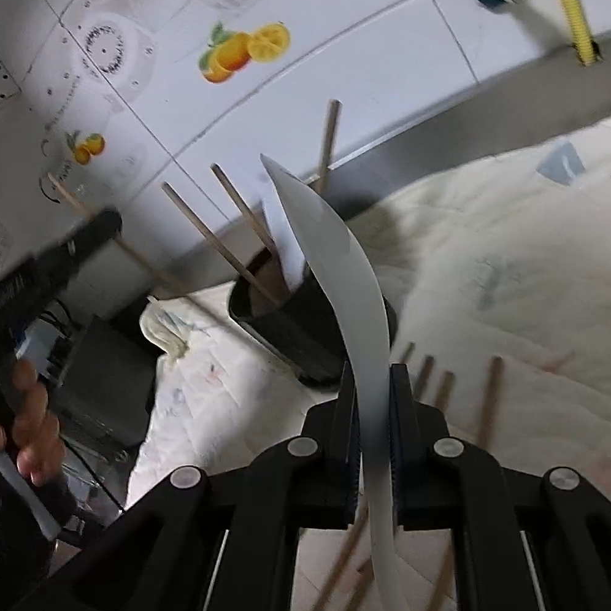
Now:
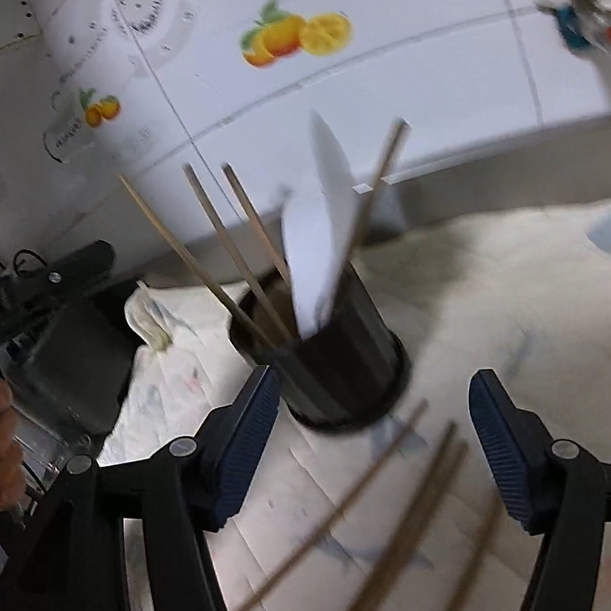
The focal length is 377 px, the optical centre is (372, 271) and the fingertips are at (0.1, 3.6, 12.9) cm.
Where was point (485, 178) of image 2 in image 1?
[436, 138]
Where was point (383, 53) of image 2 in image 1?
[323, 48]
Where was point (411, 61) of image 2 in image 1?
[347, 50]
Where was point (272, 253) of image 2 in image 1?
[263, 236]
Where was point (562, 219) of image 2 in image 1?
[513, 161]
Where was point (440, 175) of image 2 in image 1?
[394, 144]
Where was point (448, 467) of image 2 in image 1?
[433, 398]
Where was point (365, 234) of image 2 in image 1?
[339, 210]
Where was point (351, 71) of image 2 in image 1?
[298, 69]
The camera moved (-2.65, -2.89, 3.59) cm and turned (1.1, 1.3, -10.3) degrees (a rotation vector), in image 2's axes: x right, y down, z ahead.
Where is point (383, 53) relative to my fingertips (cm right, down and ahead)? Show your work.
Match in image 1: (323, 48)
Lens distortion: too large to triangulate
Depth by eye ≈ 27.9 cm
Right of the camera ≈ 0.9 cm
Down from the camera ≈ -18.4 cm
Offset = (right, down, depth) - fingertips = (0.9, -18.4, 27.9) - (0.1, 3.6, 12.9) = (0.8, -22.0, 15.0) cm
Between the fingers? no
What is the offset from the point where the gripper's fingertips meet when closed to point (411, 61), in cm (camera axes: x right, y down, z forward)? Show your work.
Match in image 1: (347, 50)
Lens distortion: too large to triangulate
Depth by eye ≈ 28.2 cm
Right of the camera ≈ 3.3 cm
Down from the camera ≈ -17.8 cm
Offset = (right, down, depth) - fingertips = (3.3, -17.8, 28.2) - (0.1, 3.6, 12.9) = (3.2, -21.4, 15.3) cm
Between the fingers? no
